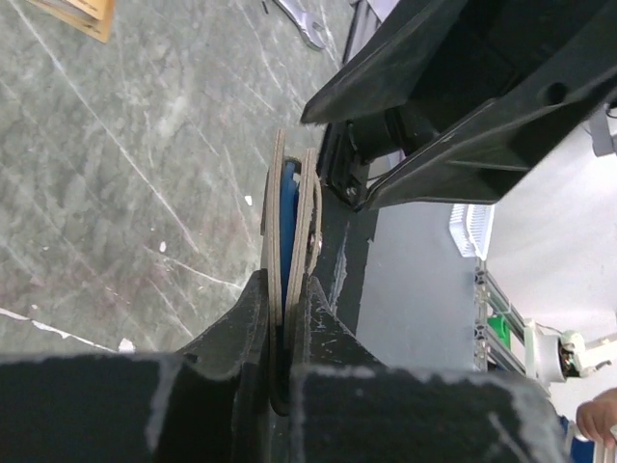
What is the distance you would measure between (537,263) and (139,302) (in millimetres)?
1778

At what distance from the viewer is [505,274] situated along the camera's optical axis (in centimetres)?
183.8

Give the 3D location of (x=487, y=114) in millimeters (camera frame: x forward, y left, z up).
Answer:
(162, -70, 46)

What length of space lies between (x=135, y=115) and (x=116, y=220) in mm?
88

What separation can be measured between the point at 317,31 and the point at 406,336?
0.437 m

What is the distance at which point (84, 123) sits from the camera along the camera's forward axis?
29.4cm

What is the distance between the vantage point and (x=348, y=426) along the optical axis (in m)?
0.030

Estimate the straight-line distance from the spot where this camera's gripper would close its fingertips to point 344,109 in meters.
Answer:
0.095

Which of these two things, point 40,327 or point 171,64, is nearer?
point 40,327

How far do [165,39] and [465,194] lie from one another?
0.299m

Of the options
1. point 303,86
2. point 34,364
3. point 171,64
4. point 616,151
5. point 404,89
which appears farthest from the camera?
point 616,151

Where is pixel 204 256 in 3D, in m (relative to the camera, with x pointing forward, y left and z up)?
(0.353, 0.088, -0.021)

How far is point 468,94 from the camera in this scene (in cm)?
20.8

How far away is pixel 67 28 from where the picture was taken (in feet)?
0.974

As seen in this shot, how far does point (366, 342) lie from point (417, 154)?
1.246 ft

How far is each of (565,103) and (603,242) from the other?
5.435 feet

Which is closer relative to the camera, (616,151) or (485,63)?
(485,63)

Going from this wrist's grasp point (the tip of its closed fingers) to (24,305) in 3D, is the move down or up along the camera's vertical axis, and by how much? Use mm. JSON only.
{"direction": "down", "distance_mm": 26}

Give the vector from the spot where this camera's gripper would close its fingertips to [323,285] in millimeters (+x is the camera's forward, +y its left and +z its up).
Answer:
(316, -23, -41)

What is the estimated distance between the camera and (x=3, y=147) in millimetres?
252

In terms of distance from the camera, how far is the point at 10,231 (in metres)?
0.247

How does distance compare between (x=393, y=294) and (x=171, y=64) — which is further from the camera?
(x=393, y=294)

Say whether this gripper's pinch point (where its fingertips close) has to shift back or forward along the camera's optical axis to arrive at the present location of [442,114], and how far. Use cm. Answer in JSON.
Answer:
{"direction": "forward", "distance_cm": 7.2}

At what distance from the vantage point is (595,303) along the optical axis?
78.27 inches

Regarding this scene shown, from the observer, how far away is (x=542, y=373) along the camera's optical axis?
96.0 centimetres

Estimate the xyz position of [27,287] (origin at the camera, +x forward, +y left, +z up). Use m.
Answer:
(0.248, 0.169, -0.034)

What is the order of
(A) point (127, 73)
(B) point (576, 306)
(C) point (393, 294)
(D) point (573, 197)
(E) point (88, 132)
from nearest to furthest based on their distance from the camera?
(E) point (88, 132), (A) point (127, 73), (C) point (393, 294), (D) point (573, 197), (B) point (576, 306)
